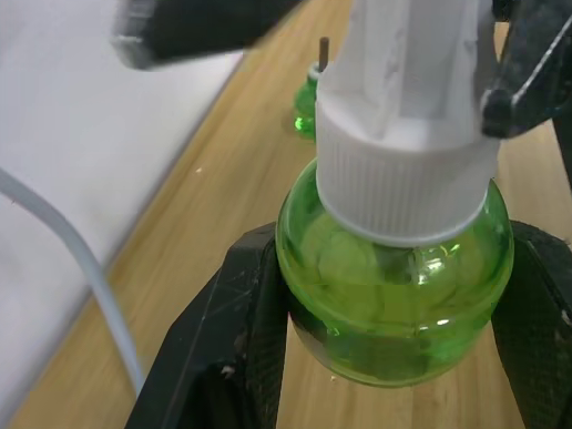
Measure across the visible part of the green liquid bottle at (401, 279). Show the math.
Real size ≈ 3.6 cm
Endpoints: (279, 265), (501, 292)
Size in the image = √((501 - 279)² + (292 - 265)²) = 224 px
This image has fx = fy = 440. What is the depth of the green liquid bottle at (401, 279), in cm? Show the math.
Distance = focal length × real size / size in the image = 440 × 3.6 / 224 = 7.1 cm
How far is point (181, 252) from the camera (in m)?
0.298
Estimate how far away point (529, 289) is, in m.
0.071
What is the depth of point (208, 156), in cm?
36.1
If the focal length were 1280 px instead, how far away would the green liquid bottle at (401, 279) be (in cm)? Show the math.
Distance = focal length × real size / size in the image = 1280 × 3.6 / 224 = 20.6 cm
